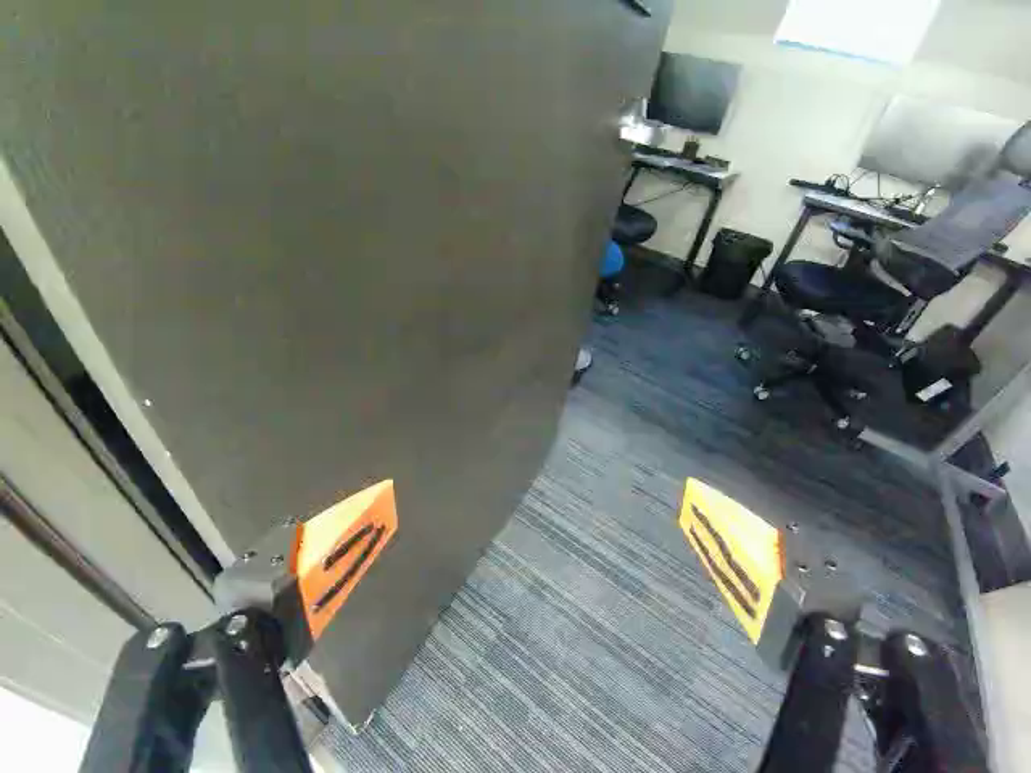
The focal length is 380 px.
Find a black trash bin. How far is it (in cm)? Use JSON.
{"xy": [735, 261], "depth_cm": 262.3}
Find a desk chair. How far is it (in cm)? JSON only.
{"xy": [844, 289], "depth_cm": 160.0}
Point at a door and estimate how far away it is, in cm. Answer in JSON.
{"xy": [372, 243], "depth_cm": 28.7}
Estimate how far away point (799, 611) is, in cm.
10.9
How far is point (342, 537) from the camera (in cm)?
14.3
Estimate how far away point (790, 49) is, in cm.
214.7
